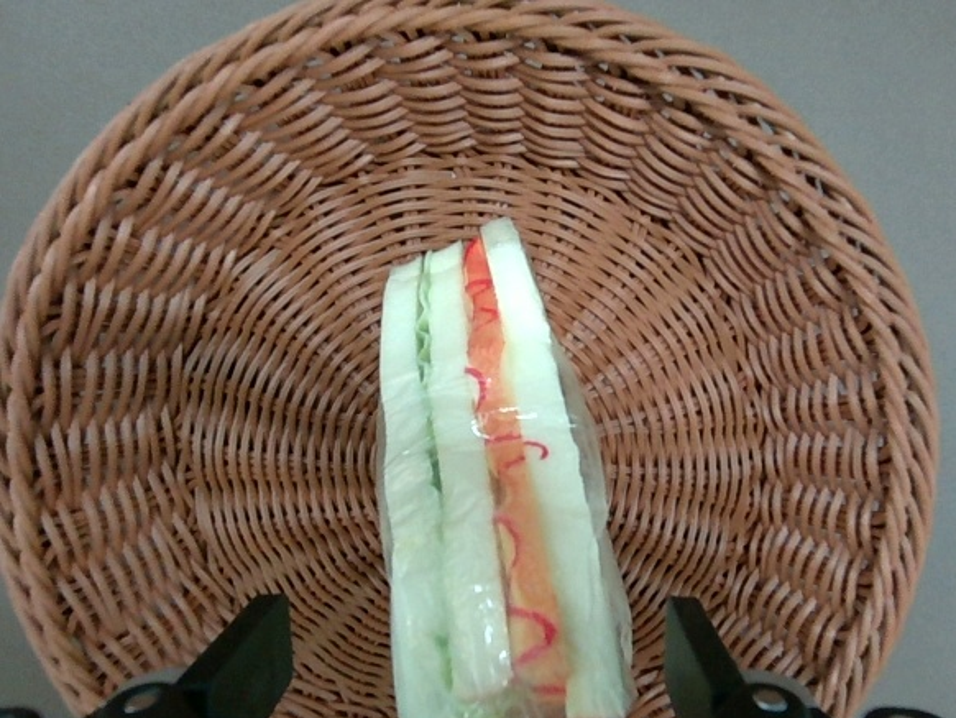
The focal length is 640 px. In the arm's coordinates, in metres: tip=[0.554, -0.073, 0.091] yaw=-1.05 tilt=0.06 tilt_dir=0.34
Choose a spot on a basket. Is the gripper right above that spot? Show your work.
Basket: pixel (191, 308)
Where the gripper would land: (482, 606)
Error right in the picture ~ -0.107 m
Error up in the picture ~ 0.080 m
Picture right, in the arm's axes = (cos(yaw), sin(yaw)) = (cos(-1.05), sin(-1.05)) = (0.498, -0.867)
Picture up, in the arm's axes = (-sin(yaw), cos(yaw)) = (0.867, 0.498)
Move = error right * picture right + error up * picture up = -0.107 * (0.498, -0.867) + 0.080 * (0.867, 0.498) = (0.016, 0.133) m
New position = tip + move = (0.554, -0.073) + (0.016, 0.133) = (0.570, 0.060) m
Length of the move = sqrt(0.016**2 + 0.133**2) = 0.134 m
Lined up (within 0.02 m)? 0.134 >= 0.02, so no
